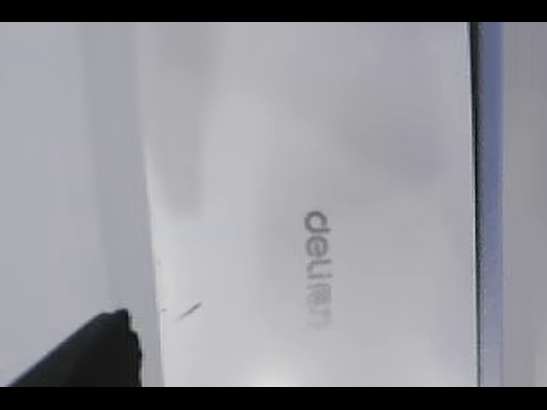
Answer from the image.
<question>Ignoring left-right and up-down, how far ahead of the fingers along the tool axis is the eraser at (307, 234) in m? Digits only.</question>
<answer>0.038</answer>
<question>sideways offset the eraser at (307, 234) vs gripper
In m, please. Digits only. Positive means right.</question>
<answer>-0.011</answer>
